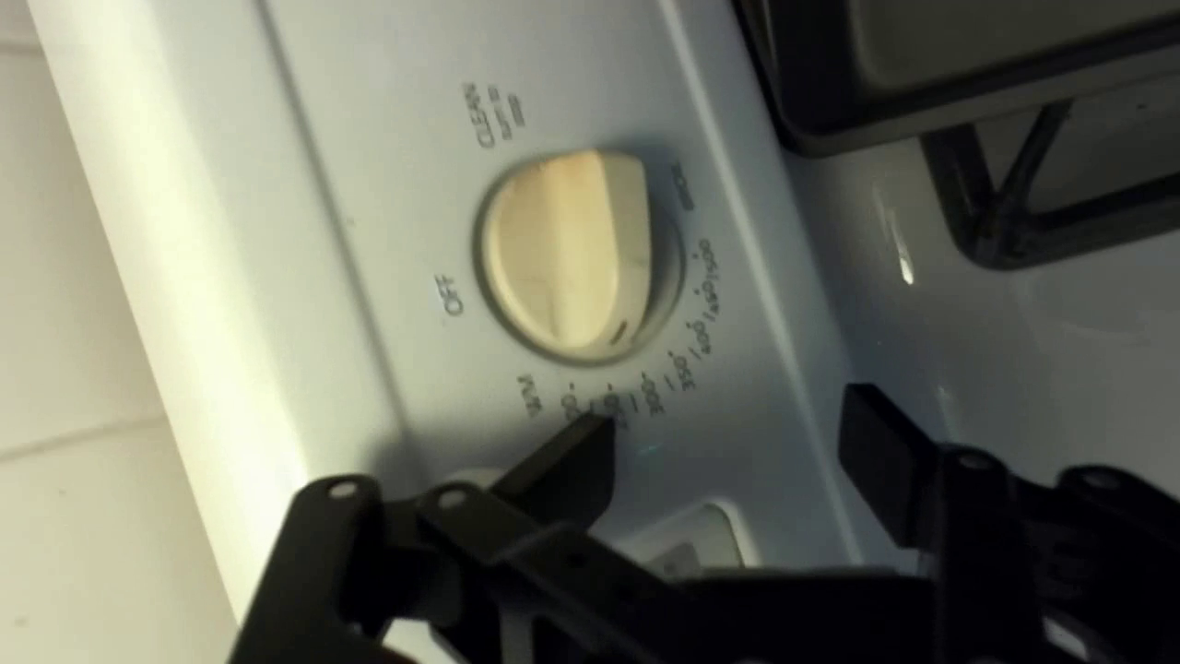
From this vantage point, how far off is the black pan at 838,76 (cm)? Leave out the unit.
25.7
